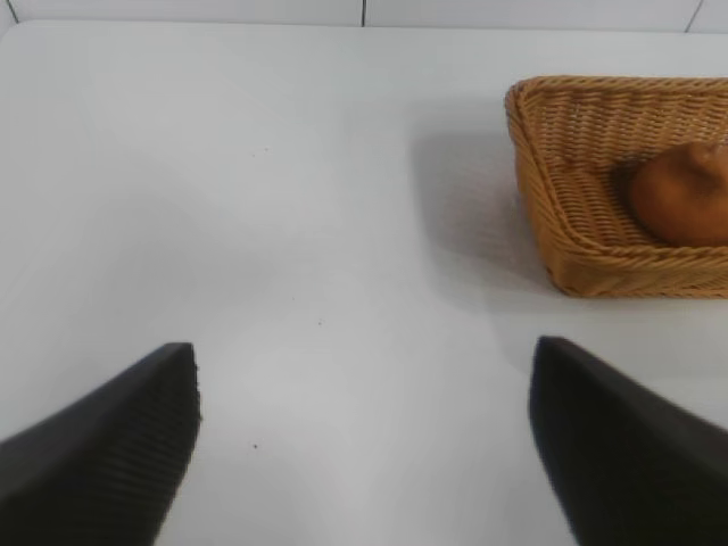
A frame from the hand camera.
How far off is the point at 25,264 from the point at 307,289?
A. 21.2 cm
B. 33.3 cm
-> A
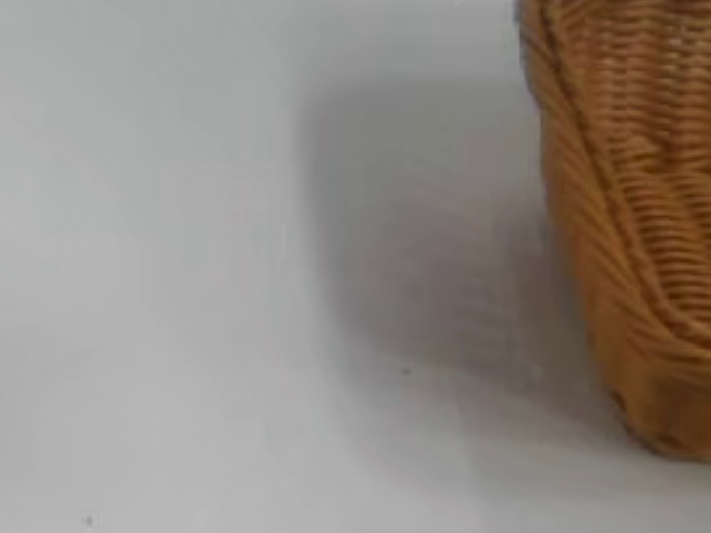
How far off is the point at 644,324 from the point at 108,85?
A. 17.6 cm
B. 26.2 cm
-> B
